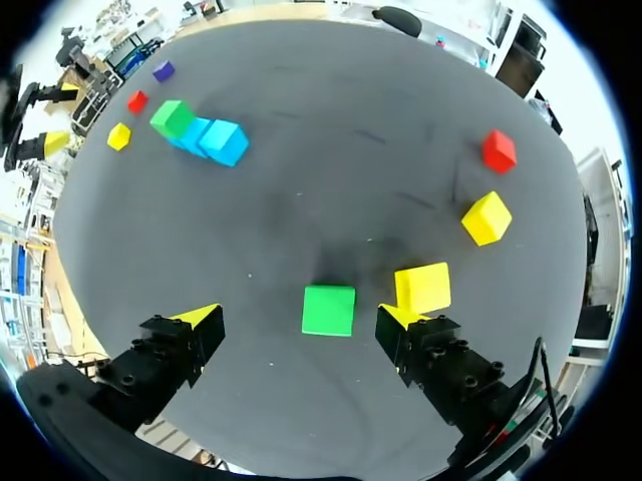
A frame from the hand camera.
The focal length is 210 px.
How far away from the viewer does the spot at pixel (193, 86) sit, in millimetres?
234 mm
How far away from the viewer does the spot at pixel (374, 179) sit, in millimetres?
165 mm
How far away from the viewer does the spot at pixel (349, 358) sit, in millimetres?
138 mm
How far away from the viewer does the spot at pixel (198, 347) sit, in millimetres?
75 mm
